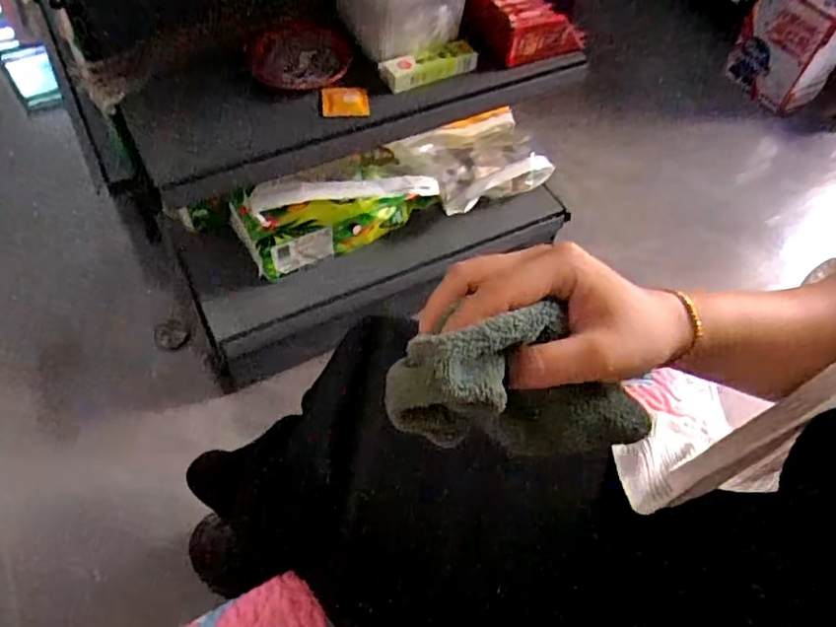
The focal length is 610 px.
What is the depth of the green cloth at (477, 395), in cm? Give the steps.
Edge pixels: (394, 426), (617, 383)
Real size ≈ 10.7 cm
Apparent size = sqrt((617 - 394)^2 + (426 - 383)^2) = 227 px
Depth = focal length * real size / apparent size = 610 * 10.7 / 227 = 28.8 cm
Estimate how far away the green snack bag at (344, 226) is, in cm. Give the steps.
Edge pixels: (247, 250), (434, 179)
Real size ≈ 33.0 cm
Apparent size = sqrt((434 - 247)^2 + (250 - 179)^2) = 200 px
Depth = focal length * real size / apparent size = 610 * 33.0 / 200 = 100.7 cm
